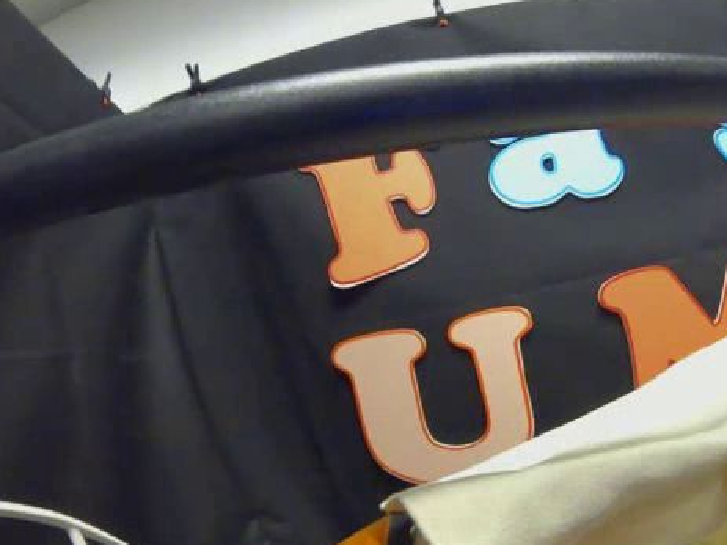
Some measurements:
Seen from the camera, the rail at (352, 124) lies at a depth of 3.6 inches.
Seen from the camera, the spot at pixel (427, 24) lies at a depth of 38.8 inches.
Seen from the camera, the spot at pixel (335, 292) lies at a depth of 34.7 inches.
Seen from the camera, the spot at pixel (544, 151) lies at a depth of 33.1 inches.
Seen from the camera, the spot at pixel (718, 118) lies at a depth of 3.9 inches.
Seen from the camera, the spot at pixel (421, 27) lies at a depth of 38.9 inches.
